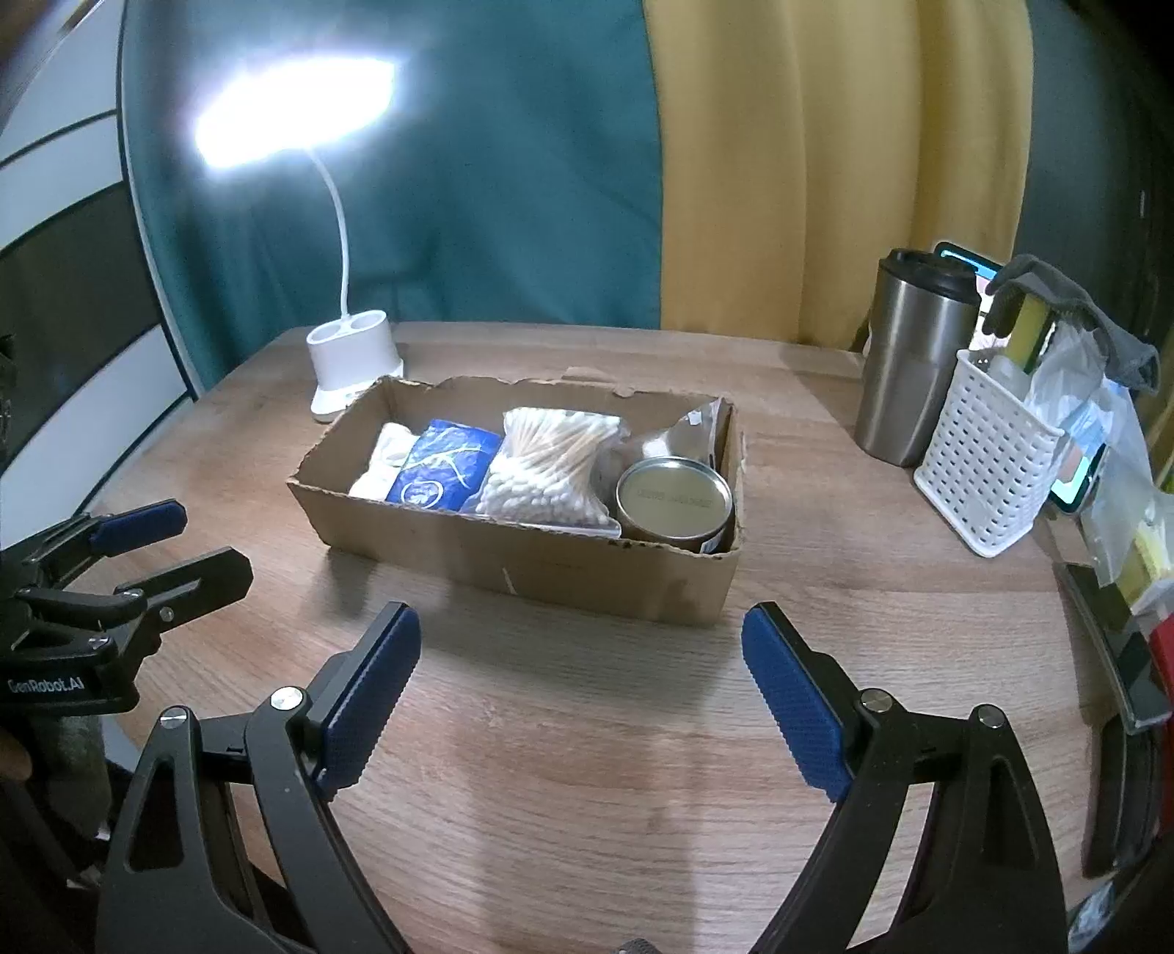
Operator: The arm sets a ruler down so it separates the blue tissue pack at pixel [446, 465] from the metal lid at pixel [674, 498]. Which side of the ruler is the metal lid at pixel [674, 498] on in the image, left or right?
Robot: right
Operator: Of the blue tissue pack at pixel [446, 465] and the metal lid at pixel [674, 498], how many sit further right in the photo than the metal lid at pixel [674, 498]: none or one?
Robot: none
